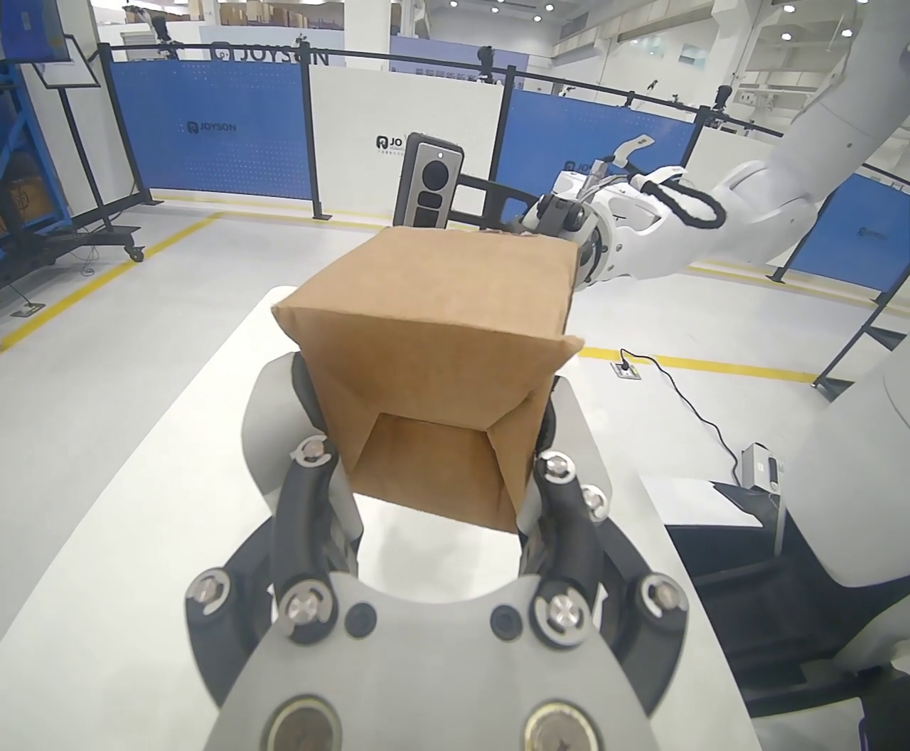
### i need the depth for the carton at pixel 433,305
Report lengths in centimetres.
About 8.6 cm

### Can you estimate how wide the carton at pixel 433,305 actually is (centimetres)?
About 7.4 cm

